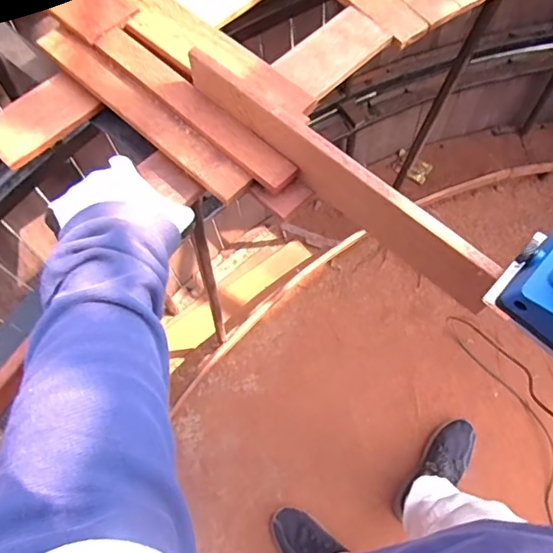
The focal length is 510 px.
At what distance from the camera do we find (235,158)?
1.513 feet

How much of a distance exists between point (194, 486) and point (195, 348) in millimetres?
318

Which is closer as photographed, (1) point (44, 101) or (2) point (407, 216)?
(2) point (407, 216)

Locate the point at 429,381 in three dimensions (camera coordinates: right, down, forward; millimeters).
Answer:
(386, 265, 1288)

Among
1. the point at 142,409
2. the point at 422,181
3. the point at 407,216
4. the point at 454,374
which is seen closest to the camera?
the point at 142,409

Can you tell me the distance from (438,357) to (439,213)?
391 millimetres

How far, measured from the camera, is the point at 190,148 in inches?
18.77

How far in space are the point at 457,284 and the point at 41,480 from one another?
31.9 centimetres

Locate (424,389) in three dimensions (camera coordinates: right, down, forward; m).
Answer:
(0.371, 0.284, 1.282)

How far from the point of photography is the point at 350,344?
1.315 m

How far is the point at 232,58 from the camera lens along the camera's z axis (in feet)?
1.684

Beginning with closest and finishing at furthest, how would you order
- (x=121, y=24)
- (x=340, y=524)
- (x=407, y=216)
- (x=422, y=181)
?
(x=407, y=216), (x=121, y=24), (x=340, y=524), (x=422, y=181)

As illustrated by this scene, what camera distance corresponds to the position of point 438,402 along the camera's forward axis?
1.276 meters

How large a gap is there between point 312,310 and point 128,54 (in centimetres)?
91.2

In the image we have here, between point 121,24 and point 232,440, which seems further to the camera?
point 232,440

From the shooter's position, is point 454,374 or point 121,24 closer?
point 121,24

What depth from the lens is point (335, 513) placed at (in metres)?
1.172

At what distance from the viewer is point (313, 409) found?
1246 mm

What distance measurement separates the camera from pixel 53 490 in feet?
0.759

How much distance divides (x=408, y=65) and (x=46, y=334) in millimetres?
1162

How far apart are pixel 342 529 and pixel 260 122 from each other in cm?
101.7

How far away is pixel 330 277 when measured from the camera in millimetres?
1363

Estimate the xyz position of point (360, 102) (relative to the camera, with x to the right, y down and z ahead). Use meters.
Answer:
(0.203, -0.422, 1.237)
